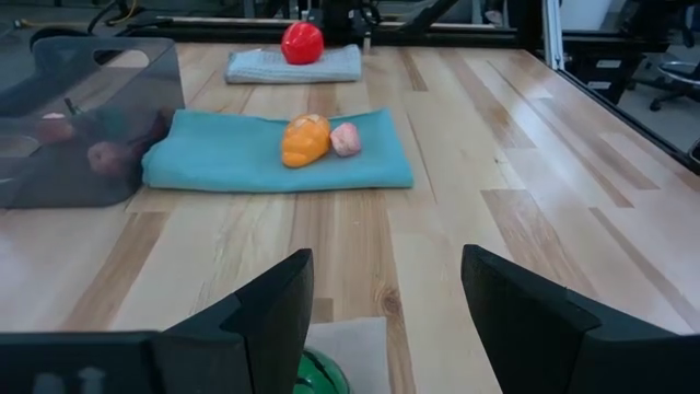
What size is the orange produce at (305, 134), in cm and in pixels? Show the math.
True size: about 4.7 cm
Edge pixels: (305, 115), (305, 164)
Size in the image = 164 - 115 = 49 px
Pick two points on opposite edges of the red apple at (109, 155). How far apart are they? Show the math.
True size: about 2.6 cm
Edge pixels: (109, 142), (109, 175)
Size in the image = 175 - 142 = 33 px
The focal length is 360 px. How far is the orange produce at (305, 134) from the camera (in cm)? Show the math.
Distance from the camera = focal length * true size / size in the image = 360 * 4.7 / 49 = 34.5 cm
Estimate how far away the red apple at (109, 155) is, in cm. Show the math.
Distance from the camera = focal length * true size / size in the image = 360 * 2.6 / 33 = 28.4 cm
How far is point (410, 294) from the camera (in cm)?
23.6
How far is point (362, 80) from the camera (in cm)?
52.3
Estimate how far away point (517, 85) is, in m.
0.527
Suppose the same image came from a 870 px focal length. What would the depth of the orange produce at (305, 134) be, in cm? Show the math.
Distance from the camera = focal length * true size / size in the image = 870 * 4.7 / 49 = 83.4 cm
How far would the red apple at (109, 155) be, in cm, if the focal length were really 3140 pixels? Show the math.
Distance from the camera = focal length * true size / size in the image = 3140 * 2.6 / 33 = 247.4 cm
